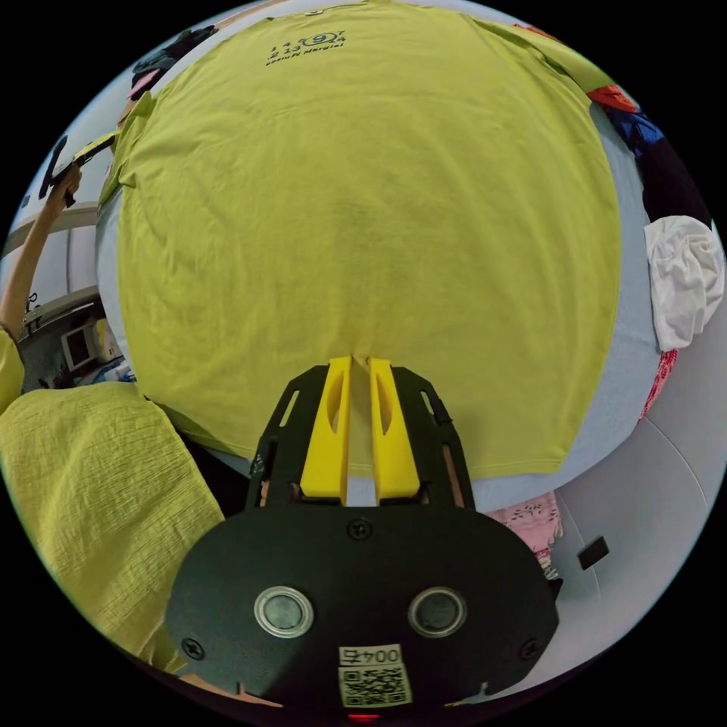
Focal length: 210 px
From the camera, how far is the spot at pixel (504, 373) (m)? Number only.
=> 0.229
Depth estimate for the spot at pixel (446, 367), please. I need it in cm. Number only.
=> 23.5
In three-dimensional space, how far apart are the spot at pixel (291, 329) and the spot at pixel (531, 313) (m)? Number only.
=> 0.284
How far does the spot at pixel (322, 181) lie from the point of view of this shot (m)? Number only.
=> 0.167
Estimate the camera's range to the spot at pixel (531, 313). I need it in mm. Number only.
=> 195
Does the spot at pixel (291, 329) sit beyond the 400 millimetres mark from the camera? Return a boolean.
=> false
